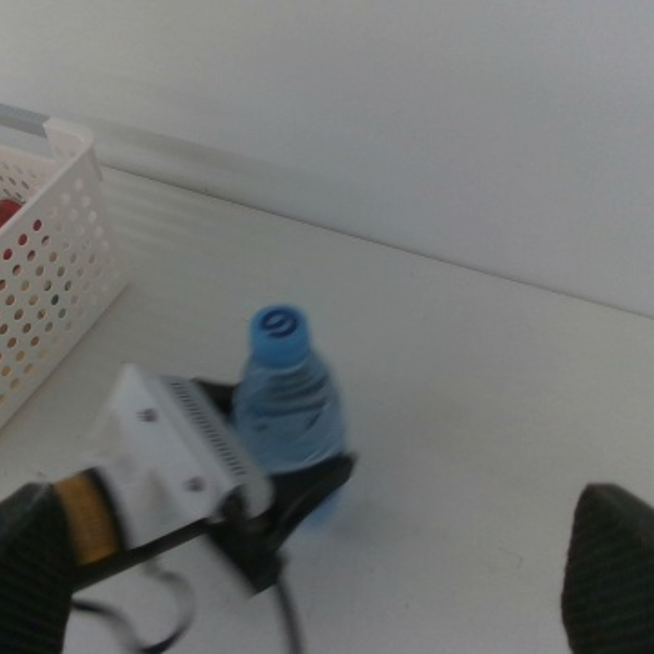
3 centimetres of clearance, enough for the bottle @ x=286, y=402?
no
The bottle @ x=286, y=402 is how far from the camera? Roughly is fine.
45 centimetres
